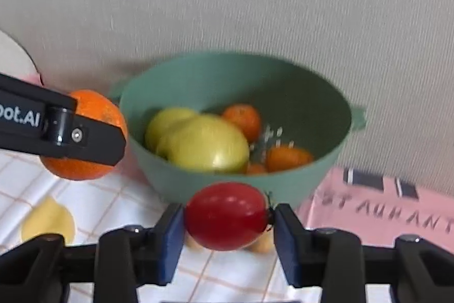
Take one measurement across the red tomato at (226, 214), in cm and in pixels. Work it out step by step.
Real span: about 2.6 cm
Endpoints: (226, 182), (226, 250)
Span in the image = 250 - 182 = 68 px
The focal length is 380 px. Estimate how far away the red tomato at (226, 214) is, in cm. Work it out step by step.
Distance from the camera = focal length * real span / span in the image = 380 * 2.6 / 68 = 14.5 cm
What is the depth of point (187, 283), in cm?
26.0
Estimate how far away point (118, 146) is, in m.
0.162
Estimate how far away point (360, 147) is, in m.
0.401
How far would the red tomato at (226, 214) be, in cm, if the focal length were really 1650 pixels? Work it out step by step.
Distance from the camera = focal length * real span / span in the image = 1650 * 2.6 / 68 = 63.1 cm
